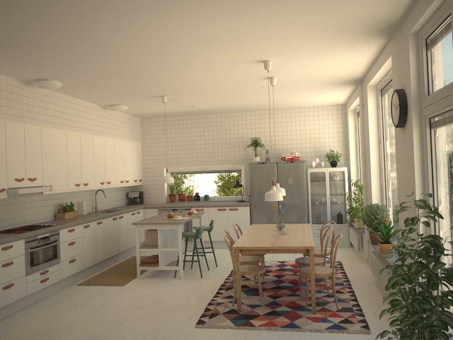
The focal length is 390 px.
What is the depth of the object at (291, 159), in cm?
813.7
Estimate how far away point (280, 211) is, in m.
5.30
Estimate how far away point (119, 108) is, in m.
7.28
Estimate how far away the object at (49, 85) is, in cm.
529.2
